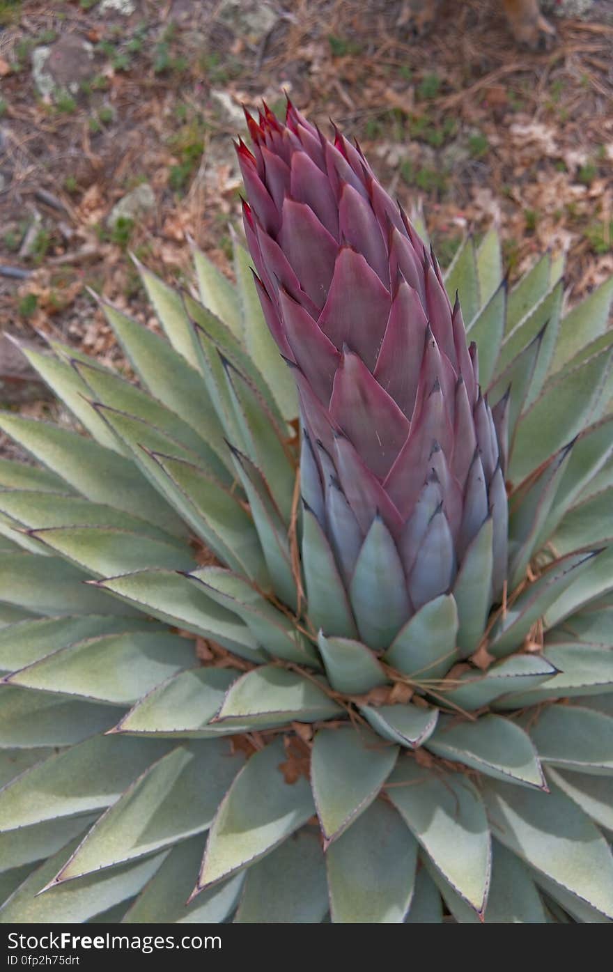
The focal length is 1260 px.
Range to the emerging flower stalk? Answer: 102.7 cm
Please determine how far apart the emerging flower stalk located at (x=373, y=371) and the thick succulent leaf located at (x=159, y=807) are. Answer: 49.8 cm
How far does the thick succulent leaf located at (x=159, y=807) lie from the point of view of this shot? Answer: 123.3 cm
